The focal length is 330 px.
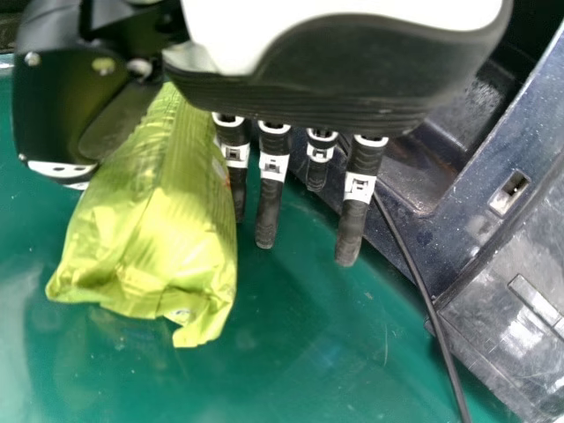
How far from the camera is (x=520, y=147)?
0.146 m

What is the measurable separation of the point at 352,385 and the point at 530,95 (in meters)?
0.161

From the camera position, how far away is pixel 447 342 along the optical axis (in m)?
0.154

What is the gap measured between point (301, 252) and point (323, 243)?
1.8 centimetres

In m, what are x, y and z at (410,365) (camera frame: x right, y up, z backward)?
(0.050, -0.077, -0.145)

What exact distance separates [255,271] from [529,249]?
12.5 centimetres

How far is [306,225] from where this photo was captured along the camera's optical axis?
19.1cm

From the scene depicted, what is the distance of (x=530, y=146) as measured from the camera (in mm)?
142

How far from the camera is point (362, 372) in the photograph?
13.0 centimetres

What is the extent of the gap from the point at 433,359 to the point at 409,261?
0.188ft

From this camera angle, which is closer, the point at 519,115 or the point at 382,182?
the point at 519,115

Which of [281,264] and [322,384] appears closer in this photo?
[322,384]

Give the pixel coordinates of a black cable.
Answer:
(422, 291)

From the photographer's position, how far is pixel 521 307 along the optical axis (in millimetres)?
130

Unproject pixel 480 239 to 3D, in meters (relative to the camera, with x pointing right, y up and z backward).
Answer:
(0.094, -0.018, -0.164)

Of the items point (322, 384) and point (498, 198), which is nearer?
point (322, 384)

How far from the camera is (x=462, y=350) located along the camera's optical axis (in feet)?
0.492

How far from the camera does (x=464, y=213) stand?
6.63 inches
